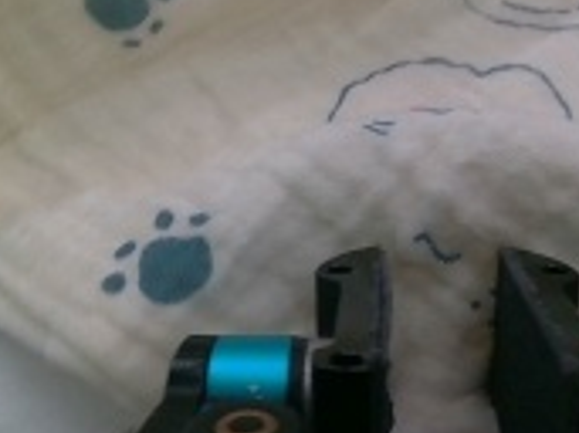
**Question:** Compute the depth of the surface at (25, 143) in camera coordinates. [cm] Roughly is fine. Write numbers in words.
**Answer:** thirteen centimetres

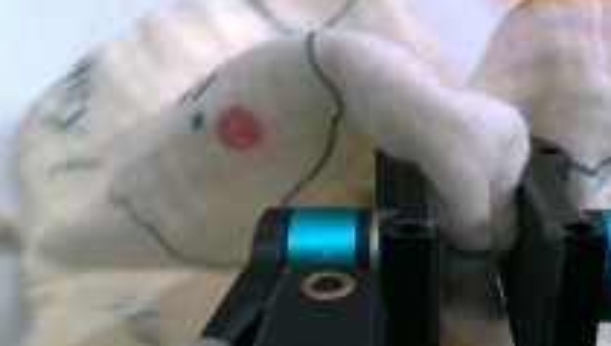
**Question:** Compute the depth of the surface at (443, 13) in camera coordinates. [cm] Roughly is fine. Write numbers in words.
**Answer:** thirty-nine centimetres

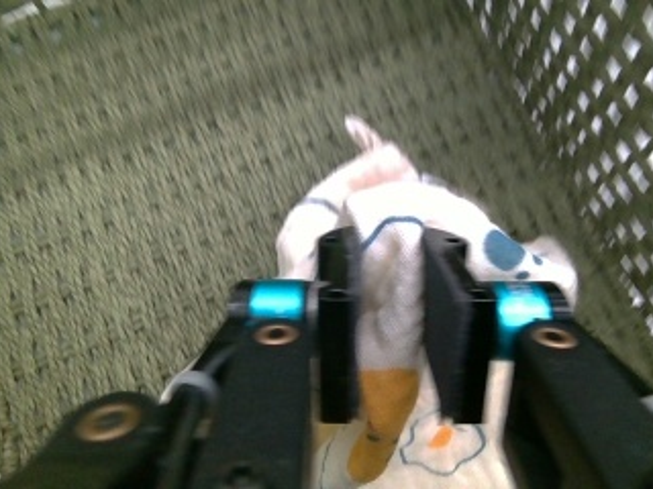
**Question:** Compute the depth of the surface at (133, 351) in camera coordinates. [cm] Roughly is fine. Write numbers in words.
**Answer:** eighteen centimetres

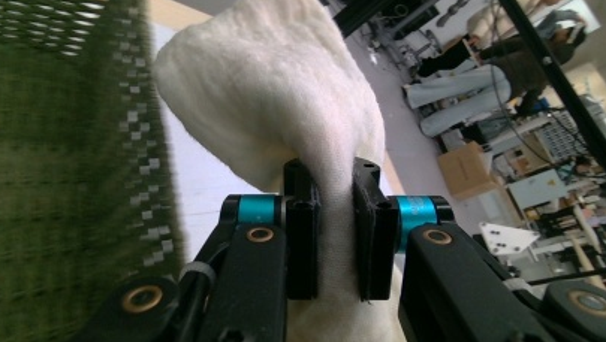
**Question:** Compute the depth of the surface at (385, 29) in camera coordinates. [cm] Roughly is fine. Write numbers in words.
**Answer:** three hundred fifty-one centimetres

